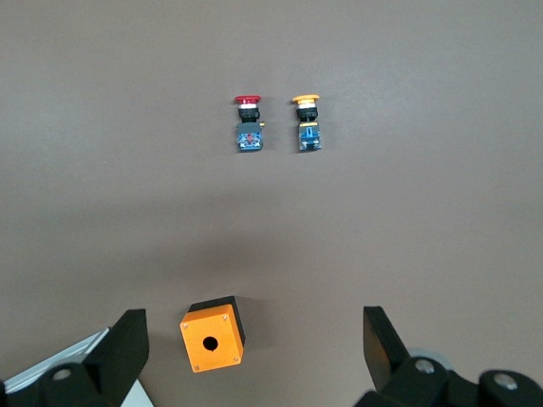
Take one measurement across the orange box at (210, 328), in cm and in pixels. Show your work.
Actual size ≈ 9.5 cm
Edge pixels: (205, 302), (220, 368)
Size in the image = √((220 - 205)² + (368 - 302)²) = 68 px
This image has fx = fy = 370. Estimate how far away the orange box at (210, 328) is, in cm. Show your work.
Depth = focal length × actual size / size in the image = 370 × 9.5 / 68 = 51.7 cm
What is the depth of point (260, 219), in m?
0.56
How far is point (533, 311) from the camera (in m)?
0.57
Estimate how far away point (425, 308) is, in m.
0.57
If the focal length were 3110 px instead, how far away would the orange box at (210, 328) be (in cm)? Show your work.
Depth = focal length × actual size / size in the image = 3110 × 9.5 / 68 = 434.5 cm
